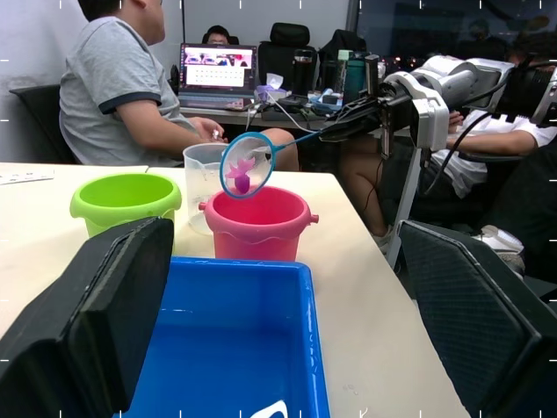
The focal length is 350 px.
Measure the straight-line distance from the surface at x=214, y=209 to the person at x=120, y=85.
65.6 cm.
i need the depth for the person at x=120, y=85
86.1 cm.
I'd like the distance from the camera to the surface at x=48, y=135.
93.7 cm.
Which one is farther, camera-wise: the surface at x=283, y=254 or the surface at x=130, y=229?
The surface at x=283, y=254.
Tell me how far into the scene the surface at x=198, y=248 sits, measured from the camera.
46.3 cm.
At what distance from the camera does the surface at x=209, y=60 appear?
151.1 cm.
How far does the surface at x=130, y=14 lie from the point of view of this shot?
97.6 cm.
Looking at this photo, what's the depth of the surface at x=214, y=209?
38.7 cm.
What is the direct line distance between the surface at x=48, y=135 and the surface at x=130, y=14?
41.6 cm.
